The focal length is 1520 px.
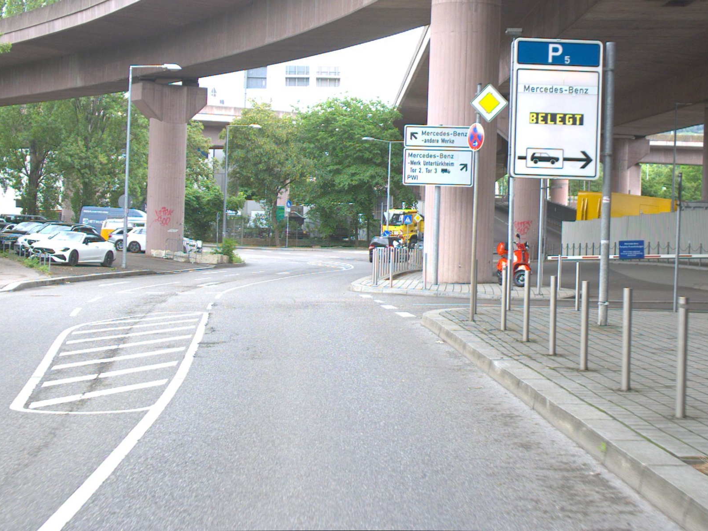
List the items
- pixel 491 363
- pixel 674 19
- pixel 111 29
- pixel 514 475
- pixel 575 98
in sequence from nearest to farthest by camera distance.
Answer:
pixel 514 475
pixel 491 363
pixel 575 98
pixel 674 19
pixel 111 29

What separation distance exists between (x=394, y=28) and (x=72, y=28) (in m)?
26.3

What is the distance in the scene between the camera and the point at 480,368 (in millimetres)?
17588

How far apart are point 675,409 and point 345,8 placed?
44428mm

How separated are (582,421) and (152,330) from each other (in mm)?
12632

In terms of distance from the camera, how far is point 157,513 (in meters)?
8.37

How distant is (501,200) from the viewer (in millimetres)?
42937

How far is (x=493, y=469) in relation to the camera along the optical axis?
10126mm

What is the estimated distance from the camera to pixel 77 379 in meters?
15.8

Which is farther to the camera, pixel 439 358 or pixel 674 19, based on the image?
pixel 674 19

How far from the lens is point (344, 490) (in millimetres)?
9178

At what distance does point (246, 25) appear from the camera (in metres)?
68.4

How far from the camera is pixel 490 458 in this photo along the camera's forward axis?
35.0ft

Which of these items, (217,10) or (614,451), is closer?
(614,451)

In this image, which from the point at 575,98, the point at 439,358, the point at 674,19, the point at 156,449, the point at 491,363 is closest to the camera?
the point at 156,449

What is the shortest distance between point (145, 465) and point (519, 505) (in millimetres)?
2792

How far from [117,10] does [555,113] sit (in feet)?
173

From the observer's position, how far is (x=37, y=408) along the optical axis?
13265mm

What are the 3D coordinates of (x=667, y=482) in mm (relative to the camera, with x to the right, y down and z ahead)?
(1781, 1227, 8649)

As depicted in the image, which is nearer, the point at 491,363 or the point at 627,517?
the point at 627,517

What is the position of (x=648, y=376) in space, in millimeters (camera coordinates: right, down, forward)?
(2950, 1100, 15198)

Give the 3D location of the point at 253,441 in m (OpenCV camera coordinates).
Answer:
(-0.75, 1.30, 11.26)

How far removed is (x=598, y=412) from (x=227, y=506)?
4.27m
